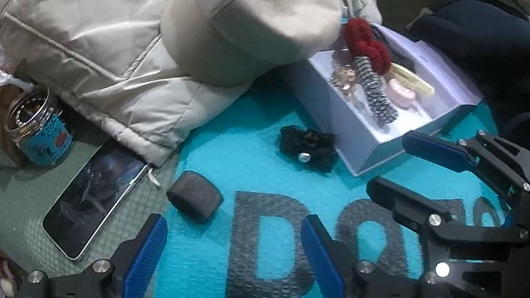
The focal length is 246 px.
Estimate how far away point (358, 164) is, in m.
0.236
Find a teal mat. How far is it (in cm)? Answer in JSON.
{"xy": [206, 276], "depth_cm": 18.7}
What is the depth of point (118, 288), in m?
0.066
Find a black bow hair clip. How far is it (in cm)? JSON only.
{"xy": [308, 142], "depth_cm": 24.3}
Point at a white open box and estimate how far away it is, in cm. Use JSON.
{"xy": [377, 154], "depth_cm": 22.2}
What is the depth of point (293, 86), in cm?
31.5
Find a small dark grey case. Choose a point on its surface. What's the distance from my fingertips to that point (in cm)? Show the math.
Where the fingertips would meet: at (234, 213), depth ≈ 13.1 cm
Small dark grey case: at (193, 195), depth ≈ 18.7 cm
Ahead = object depth - fingertip depth = 18.7 - 13.1 = 5.6 cm
Right of the fingertips ≈ -3.1 cm
Down from the fingertips ≈ 0.1 cm
Straight-line distance = √(ahead² + right² + down²) = √(5.6² + (-3.1)² + 0.1²) = 6.4 cm
